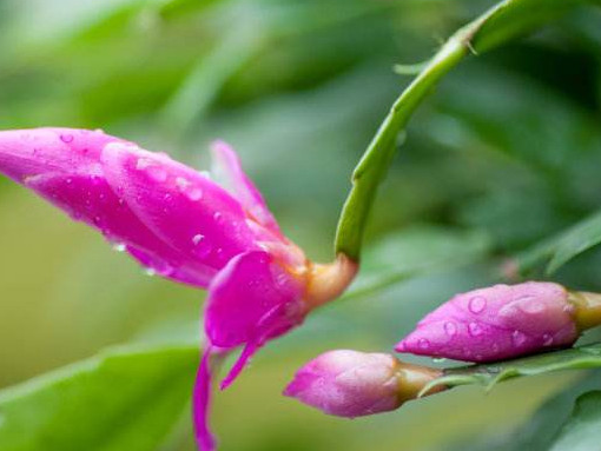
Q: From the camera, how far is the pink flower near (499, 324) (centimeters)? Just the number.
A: 19.3
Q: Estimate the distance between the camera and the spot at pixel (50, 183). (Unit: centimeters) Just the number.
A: 20.0
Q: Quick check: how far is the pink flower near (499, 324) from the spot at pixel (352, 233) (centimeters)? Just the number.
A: 2.5
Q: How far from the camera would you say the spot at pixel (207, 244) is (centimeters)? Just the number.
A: 20.3
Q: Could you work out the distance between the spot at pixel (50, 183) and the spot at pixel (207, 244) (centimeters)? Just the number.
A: 2.0
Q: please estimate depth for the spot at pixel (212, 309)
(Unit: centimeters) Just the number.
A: 19.4
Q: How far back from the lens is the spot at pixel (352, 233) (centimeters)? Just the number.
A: 20.9
